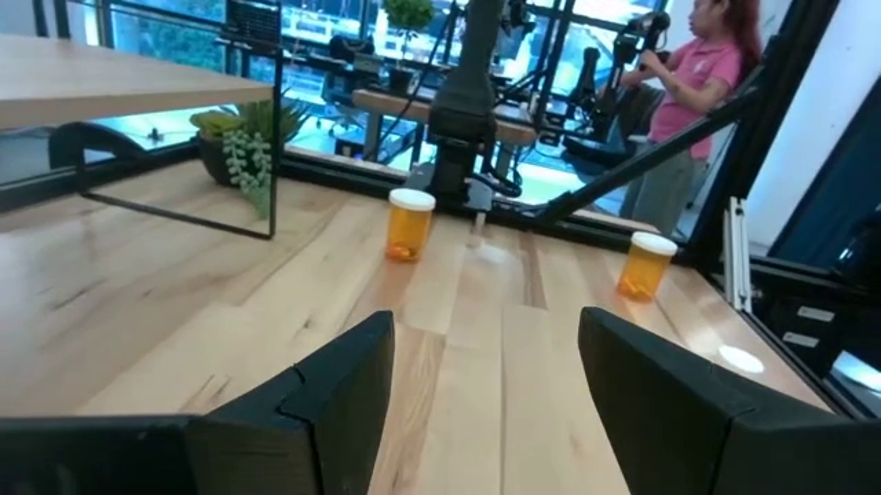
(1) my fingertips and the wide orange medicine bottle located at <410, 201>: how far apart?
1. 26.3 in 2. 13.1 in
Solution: 2. 13.1 in
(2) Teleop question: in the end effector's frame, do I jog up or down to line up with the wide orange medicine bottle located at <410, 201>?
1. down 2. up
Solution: 1. down
